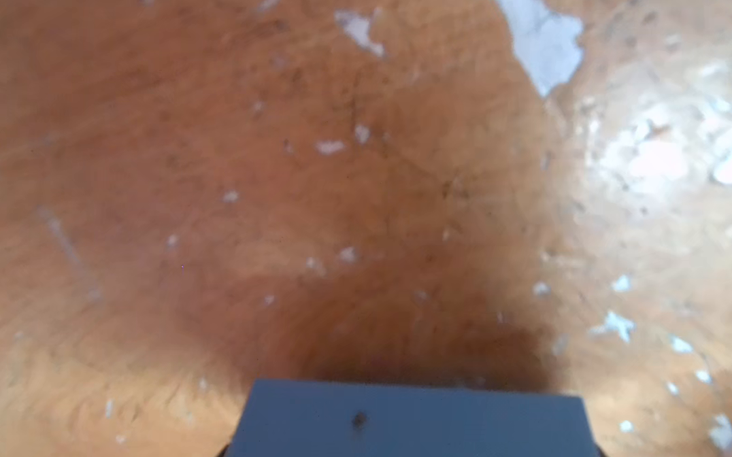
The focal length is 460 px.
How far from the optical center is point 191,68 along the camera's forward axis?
72 mm

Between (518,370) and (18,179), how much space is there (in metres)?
0.102

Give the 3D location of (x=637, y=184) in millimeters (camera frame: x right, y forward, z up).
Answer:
(45, 71, 7)

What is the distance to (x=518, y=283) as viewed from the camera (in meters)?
0.085

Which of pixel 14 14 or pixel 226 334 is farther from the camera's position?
pixel 226 334

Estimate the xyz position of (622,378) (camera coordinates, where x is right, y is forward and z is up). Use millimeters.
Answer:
(55, 95, -30)

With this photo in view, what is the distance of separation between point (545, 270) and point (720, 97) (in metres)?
0.037

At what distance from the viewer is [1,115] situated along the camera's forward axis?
3.17 inches

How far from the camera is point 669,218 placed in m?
0.074

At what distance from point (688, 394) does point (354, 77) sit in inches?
3.72

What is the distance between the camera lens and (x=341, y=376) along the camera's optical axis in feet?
0.346

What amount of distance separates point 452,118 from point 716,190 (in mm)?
45

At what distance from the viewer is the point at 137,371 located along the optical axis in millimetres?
113

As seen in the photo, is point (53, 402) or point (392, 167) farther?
point (53, 402)

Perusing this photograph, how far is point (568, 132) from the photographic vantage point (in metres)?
0.068

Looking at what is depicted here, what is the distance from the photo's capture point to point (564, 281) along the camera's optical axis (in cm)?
8.3

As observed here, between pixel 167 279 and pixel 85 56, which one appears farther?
pixel 167 279
